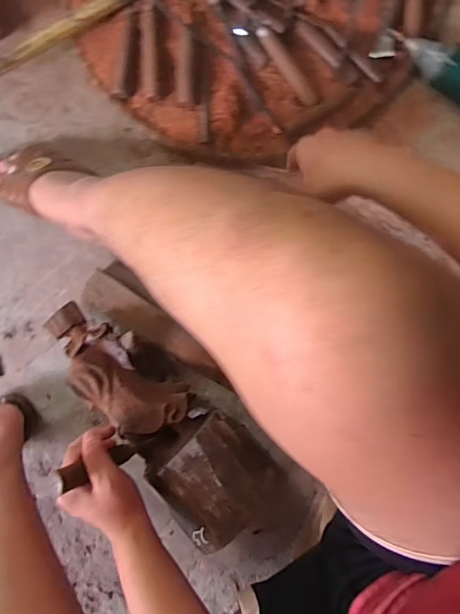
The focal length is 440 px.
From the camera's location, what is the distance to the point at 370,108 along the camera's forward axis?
58.3cm

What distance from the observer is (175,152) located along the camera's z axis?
604mm

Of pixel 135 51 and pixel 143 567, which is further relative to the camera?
pixel 135 51

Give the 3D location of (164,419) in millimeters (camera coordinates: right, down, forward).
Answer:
(-79, 135, 537)

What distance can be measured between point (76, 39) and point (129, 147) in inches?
6.11

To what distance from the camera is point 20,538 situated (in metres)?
0.52

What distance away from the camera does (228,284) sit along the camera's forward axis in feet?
0.72

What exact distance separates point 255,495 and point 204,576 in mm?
201

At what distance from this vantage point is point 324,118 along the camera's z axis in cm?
58.3

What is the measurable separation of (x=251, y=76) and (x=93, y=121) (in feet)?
0.77

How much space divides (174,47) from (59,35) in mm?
153

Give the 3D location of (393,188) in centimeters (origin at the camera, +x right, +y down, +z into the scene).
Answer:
(14.3, -10.4, 38.0)

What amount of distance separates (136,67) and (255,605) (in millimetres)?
677

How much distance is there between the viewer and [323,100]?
57.7 centimetres

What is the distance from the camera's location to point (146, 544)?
0.45m

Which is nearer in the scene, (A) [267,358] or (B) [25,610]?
(A) [267,358]

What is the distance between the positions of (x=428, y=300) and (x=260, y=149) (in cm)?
46.0

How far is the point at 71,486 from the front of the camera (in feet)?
1.43

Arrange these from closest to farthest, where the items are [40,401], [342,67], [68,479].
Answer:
[68,479] < [342,67] < [40,401]

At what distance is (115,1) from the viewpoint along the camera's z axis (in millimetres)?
541

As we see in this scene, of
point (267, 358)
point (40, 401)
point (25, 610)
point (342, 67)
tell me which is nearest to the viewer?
point (267, 358)

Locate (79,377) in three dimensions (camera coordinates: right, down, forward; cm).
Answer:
(-19.0, 8.8, 55.3)

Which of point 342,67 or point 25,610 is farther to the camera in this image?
point 342,67
